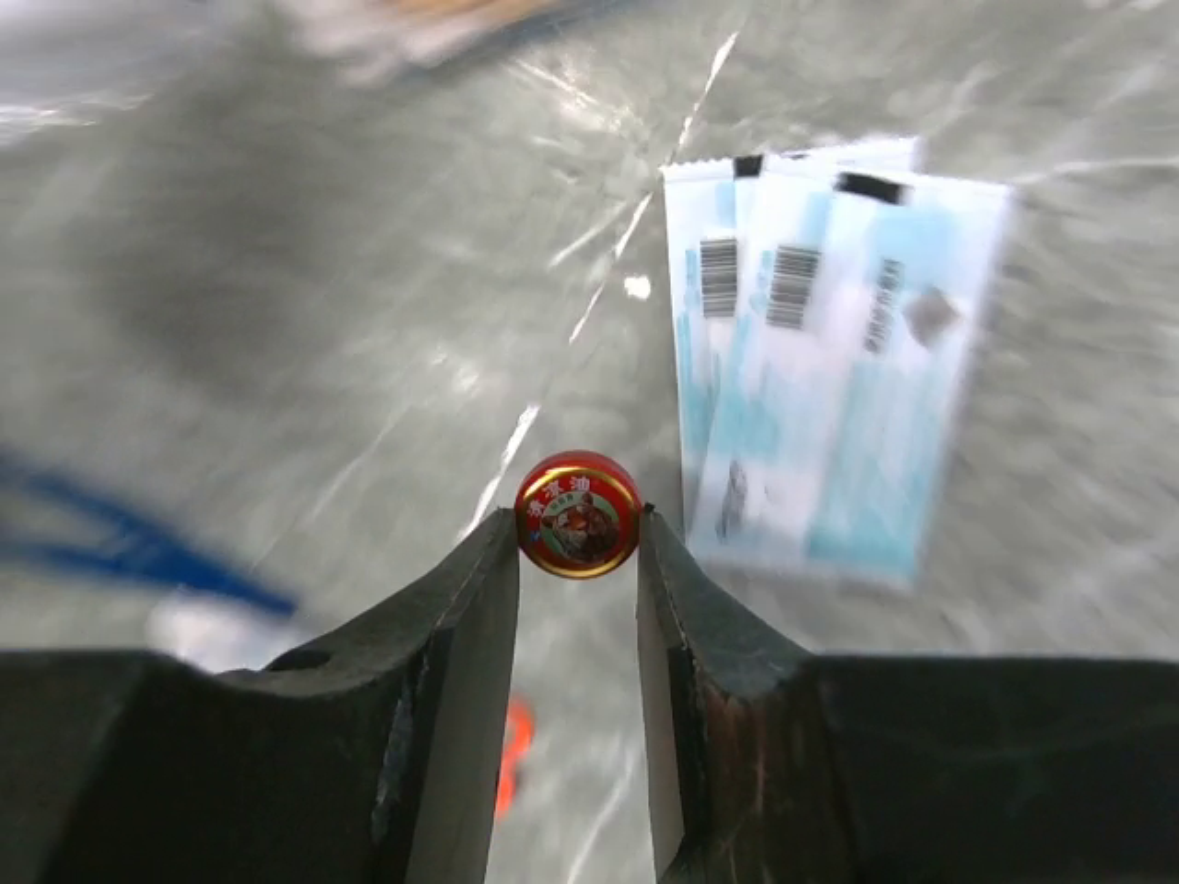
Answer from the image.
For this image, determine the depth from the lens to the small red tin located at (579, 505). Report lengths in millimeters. 144 millimeters
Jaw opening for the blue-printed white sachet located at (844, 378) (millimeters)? 58 millimeters
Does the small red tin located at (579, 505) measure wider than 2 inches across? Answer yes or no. no
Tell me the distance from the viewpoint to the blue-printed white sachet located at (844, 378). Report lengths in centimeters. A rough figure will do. 18 centimeters
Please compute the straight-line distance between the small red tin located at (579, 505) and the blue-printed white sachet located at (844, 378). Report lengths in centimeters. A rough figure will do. 8 centimeters
